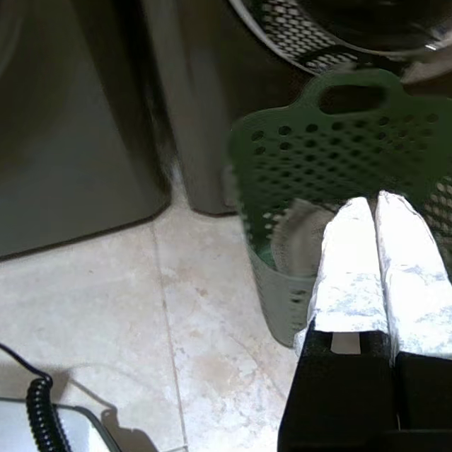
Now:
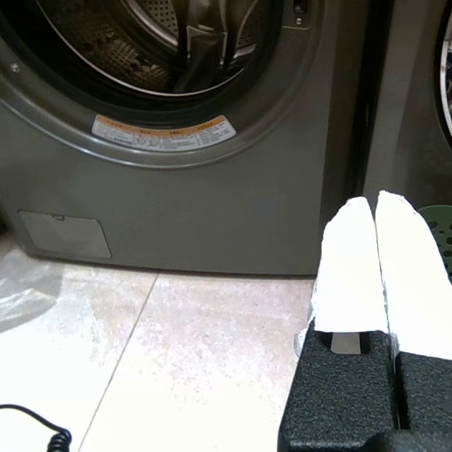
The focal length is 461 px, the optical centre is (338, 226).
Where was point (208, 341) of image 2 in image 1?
[44, 334]
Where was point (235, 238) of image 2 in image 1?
[30, 206]
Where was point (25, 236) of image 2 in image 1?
out of view
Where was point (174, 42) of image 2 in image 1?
out of view
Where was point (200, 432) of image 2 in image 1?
hidden
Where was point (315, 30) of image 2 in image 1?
out of view
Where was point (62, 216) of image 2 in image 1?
out of view
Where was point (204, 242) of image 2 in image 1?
out of view
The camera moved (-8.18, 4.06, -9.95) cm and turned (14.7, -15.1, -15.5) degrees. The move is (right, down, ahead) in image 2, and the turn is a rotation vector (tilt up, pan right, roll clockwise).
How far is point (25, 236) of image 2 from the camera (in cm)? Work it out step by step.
Same point in image 1: out of view, so can't triangulate
Depth by eye ~ 93.8 cm
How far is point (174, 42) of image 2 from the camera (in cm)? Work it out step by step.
Same point in image 1: out of view, so can't triangulate
Depth by eye ~ 116.5 cm
